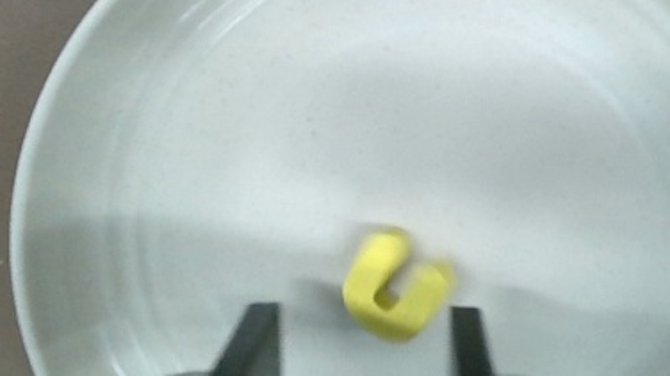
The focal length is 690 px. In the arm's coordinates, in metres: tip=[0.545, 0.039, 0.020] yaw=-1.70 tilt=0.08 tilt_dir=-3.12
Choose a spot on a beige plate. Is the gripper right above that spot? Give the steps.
Beige plate: pixel (585, 24)
Spot straight below the gripper: (368, 329)
Gap right in the image ≈ 0.053 m
Gap up in the image ≈ 0.075 m
Image right, in the arm's axes = (cos(yaw), sin(yaw)) = (cos(-1.70), sin(-1.70)) = (-0.129, -0.992)
Image up, in the arm's axes = (-sin(yaw), cos(yaw)) = (0.992, -0.129)
Move = gap right × image right + gap up × image up = 0.053 × (-0.129, -0.992) + 0.075 × (0.992, -0.129) = (0.068, -0.062) m
New position = tip + move = (0.545, 0.039) + (0.068, -0.062) = (0.613, -0.023) m
Length of the move = √(0.068² + (-0.062)²) = 0.092 m
Lined up (within 0.02 m)? 0.092 ≥ 0.02, so no
